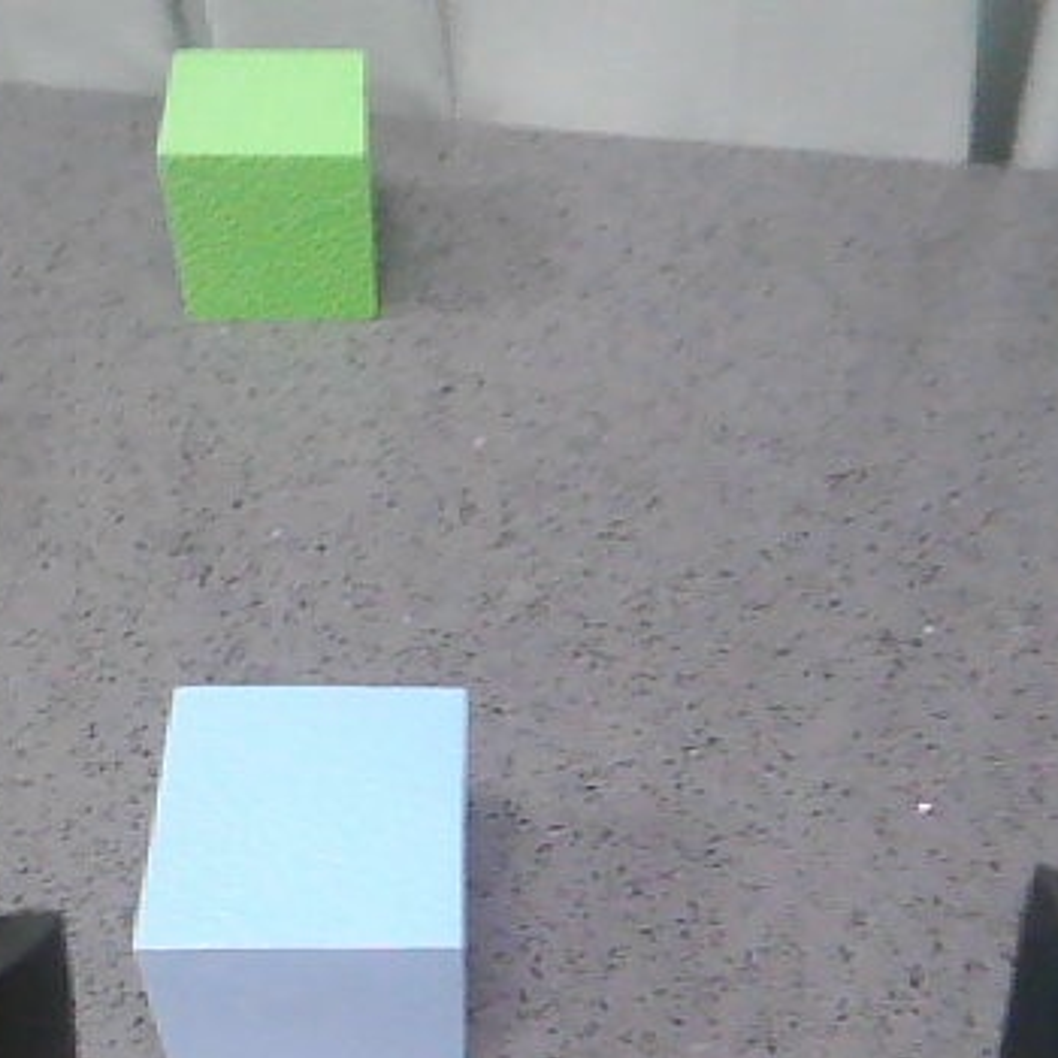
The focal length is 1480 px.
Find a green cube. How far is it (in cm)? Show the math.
Location: (264, 134)
Opposite edges: (165, 185), (370, 180)
Apparent size = √((370 - 165)² + (185 - 180)²) = 205 px
Physical size ≈ 6.0 cm
Distance from the camera = focal length × physical size / apparent size = 1480 × 6.0 / 205 = 43.3 cm
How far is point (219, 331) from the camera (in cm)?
47.6
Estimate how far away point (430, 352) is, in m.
0.473
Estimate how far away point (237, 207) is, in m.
0.447
